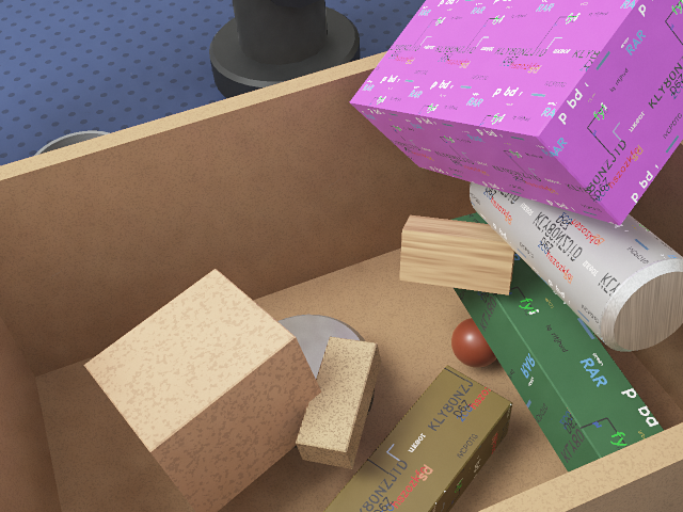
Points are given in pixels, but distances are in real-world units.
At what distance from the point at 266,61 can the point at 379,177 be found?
0.782 ft

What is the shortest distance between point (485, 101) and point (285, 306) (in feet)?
0.872

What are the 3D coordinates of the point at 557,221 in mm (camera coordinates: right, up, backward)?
(107, 17, -410)

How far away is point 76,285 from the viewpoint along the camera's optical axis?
519 mm

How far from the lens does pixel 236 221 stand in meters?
0.538

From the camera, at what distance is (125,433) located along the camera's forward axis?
526mm

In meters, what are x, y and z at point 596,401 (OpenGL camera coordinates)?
(0.140, -0.080, -0.456)

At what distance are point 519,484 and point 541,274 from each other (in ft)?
0.466

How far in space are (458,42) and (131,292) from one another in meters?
0.269

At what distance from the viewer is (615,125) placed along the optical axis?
34.3 cm

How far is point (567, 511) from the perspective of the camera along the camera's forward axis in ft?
0.991

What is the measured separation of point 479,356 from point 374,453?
0.339ft

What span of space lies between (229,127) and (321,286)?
6.38 inches

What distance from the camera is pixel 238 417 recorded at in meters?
0.421

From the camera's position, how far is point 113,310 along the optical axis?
0.548 metres

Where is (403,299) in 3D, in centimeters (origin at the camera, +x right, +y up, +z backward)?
(4.5, -3.1, -59.0)

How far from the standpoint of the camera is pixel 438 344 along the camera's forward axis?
562mm

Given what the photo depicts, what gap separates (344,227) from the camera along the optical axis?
0.584m
